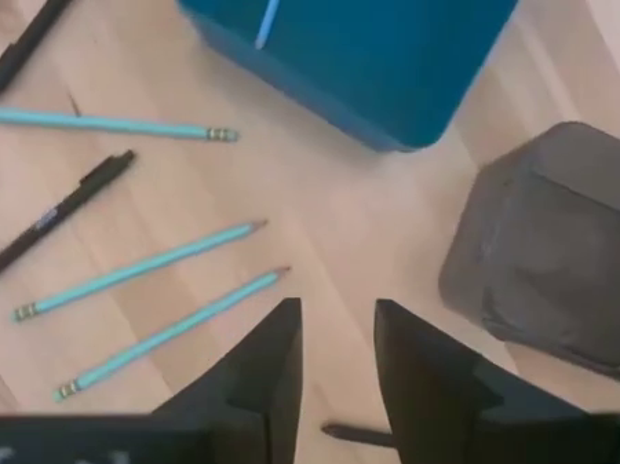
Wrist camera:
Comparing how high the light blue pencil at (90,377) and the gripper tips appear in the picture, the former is lower.
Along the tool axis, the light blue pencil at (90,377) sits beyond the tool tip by 0.17 metres.
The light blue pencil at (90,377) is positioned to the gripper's left.
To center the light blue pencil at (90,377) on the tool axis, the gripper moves 0.16 metres to the left and 0.14 metres down.
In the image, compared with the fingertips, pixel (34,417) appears lower.
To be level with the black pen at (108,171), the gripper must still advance 0.21 metres.
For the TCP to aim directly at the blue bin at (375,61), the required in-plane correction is 0.04 metres to the right and 0.07 metres up.
